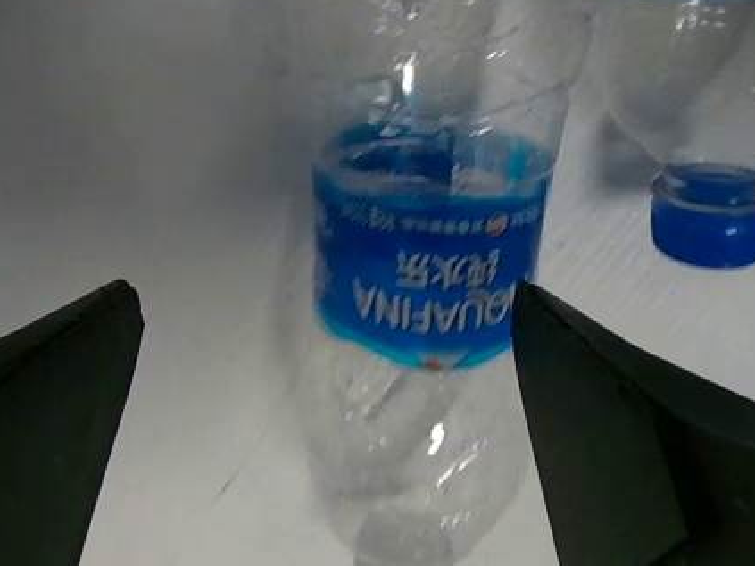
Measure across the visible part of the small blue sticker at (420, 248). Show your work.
Real span: about 5.1 cm
Opposite edges: (316, 242), (537, 256)
Apparent span = sqrt((537 - 316)^2 + (256 - 242)^2) = 221 px
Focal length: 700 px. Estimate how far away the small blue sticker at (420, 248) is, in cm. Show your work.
Distance = focal length * real span / apparent span = 700 * 5.1 / 221 = 16.2 cm
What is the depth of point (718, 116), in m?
0.197
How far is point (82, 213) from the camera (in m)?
0.195
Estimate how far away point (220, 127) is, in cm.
19.0
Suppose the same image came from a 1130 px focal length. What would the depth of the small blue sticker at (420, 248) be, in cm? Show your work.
Distance = focal length * real span / apparent span = 1130 * 5.1 / 221 = 26.1 cm
